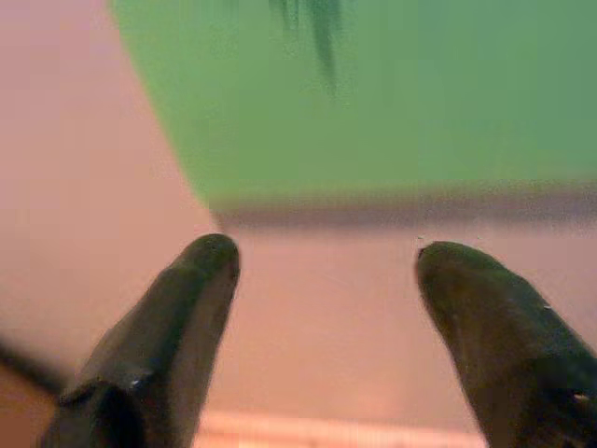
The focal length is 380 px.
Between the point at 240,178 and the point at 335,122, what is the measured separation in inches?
3.26

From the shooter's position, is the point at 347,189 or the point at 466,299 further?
the point at 347,189

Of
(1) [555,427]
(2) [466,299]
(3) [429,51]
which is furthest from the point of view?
(3) [429,51]

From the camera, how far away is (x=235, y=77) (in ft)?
0.713

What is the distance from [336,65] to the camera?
8.12 inches

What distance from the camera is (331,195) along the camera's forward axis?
10.93 inches

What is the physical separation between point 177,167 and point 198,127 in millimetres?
48

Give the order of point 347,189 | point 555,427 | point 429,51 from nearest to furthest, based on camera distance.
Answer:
point 555,427, point 429,51, point 347,189

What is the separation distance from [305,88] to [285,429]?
783 mm

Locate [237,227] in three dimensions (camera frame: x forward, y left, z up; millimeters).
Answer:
(325, 55, -4)

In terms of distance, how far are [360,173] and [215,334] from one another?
19.2cm

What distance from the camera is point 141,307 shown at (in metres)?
0.067

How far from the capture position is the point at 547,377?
0.058m

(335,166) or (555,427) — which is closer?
(555,427)

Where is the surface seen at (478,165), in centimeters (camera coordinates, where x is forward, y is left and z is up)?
(24.1, -11.3, 3.6)

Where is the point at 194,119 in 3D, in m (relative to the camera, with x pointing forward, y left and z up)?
(0.240, 0.068, 0.066)

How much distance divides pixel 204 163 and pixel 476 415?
0.232m

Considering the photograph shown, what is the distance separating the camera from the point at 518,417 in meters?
0.061

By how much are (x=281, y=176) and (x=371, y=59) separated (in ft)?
0.330

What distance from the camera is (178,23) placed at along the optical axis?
19.9cm

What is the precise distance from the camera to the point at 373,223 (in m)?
0.304

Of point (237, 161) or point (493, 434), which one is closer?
point (493, 434)

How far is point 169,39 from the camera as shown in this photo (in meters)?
0.205
